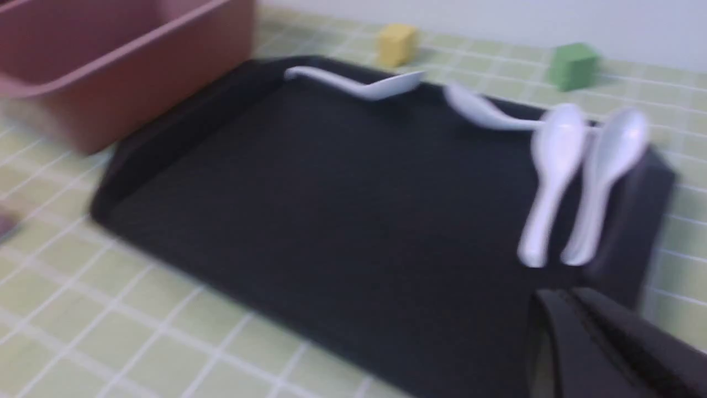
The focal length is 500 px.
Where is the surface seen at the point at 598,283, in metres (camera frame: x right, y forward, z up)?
(0.147, 0.317, -0.047)

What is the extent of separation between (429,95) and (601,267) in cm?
25.7

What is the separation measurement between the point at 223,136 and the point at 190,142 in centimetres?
3.3

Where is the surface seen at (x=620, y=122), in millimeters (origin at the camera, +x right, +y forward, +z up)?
(215, 423, 72)

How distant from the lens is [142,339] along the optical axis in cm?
33.5

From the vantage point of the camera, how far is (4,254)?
0.402 m

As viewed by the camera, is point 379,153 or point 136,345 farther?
point 379,153

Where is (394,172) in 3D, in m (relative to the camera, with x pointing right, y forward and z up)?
(0.026, 0.441, 0.032)

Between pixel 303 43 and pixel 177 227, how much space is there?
33.0 centimetres

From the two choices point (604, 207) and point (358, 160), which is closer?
point (604, 207)

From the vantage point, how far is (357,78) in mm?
547

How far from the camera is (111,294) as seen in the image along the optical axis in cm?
36.4

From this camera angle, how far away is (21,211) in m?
0.439

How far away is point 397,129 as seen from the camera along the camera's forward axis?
48.9 cm

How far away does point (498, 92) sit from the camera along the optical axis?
0.530m

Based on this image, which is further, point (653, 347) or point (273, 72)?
point (273, 72)

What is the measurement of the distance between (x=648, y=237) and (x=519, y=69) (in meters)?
0.281

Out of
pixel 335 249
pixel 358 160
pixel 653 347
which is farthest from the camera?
pixel 358 160

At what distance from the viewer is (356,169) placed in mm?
447

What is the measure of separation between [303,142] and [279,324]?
8.14 inches

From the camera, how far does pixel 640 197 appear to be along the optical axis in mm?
367

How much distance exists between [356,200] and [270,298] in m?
0.113

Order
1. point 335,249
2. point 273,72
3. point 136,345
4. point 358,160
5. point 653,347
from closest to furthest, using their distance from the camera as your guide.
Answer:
point 653,347 → point 136,345 → point 335,249 → point 358,160 → point 273,72
